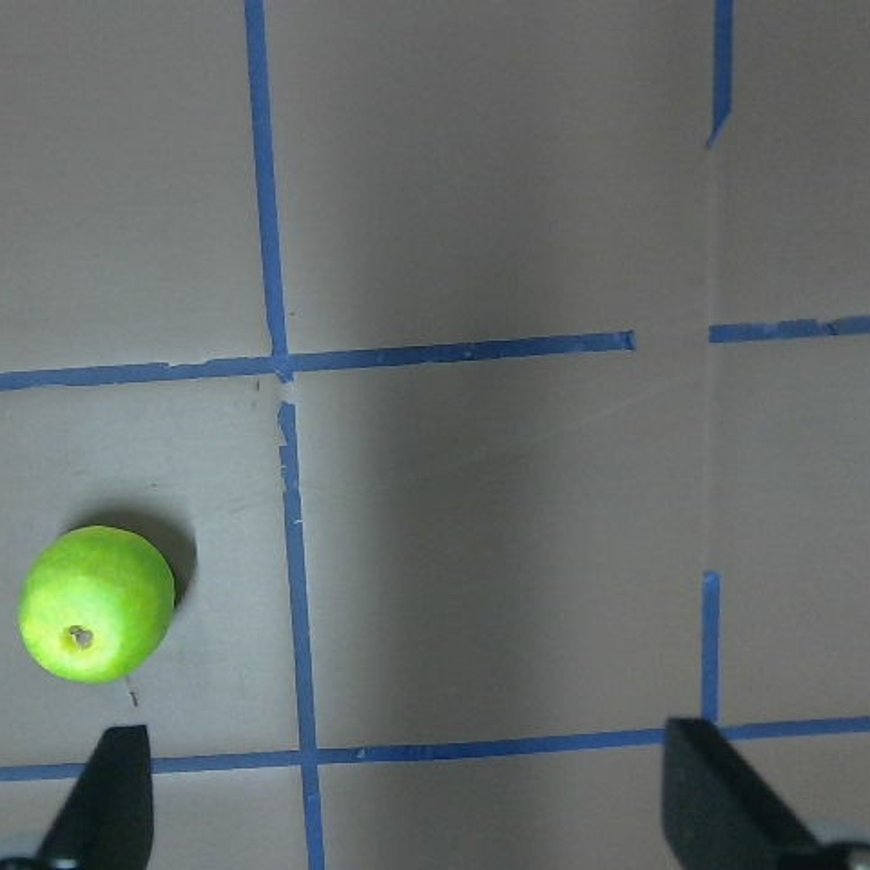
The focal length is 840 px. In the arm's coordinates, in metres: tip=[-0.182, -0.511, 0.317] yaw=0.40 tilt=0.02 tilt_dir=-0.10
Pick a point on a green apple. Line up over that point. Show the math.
Green apple: at (96, 604)
Where the gripper would land: (352, 470)
Offset right in the image ≈ -0.131 m
Offset up in the image ≈ -0.054 m
Image right, in the arm's axes = (cos(yaw), sin(yaw)) = (cos(0.40), sin(0.40)) = (0.921, 0.389)
Image up, in the arm's axes = (-sin(yaw), cos(yaw)) = (-0.389, 0.921)
Move = offset right × image right + offset up × image up = -0.131 × (0.921, 0.389) + (-0.054) × (-0.389, 0.921) = (-0.100, -0.101) m
Target = tip + move = (-0.182, -0.511) + (-0.100, -0.101) = (-0.282, -0.612) m
Distance to move = √((-0.100)² + (-0.101)²) = 0.142 m
Lined up to begin with (within 0.02 m)? 0.142 ≥ 0.02, so no
